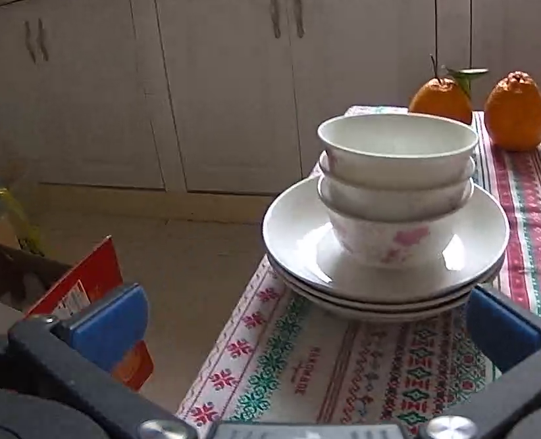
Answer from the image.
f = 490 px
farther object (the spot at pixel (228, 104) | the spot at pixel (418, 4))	spot at pixel (228, 104)
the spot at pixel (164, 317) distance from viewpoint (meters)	1.22
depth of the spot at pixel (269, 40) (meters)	1.20
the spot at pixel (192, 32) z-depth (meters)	1.25
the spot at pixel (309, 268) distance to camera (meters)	0.35
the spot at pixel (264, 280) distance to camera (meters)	0.38
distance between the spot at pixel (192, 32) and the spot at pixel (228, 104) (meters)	0.22
